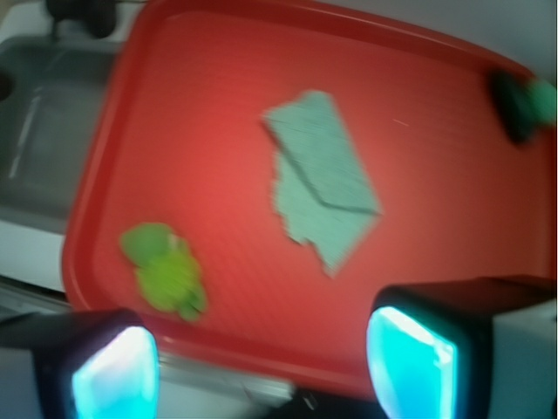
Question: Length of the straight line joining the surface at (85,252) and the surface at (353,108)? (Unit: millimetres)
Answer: 242 millimetres

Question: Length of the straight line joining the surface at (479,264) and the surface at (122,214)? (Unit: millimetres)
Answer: 289 millimetres

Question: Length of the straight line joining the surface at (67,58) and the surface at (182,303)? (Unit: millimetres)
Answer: 241 millimetres

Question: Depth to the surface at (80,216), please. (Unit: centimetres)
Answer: 21.1 centimetres

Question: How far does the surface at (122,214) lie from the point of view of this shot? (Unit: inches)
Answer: 8.8 inches

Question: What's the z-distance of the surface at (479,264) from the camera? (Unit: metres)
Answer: 0.222 metres

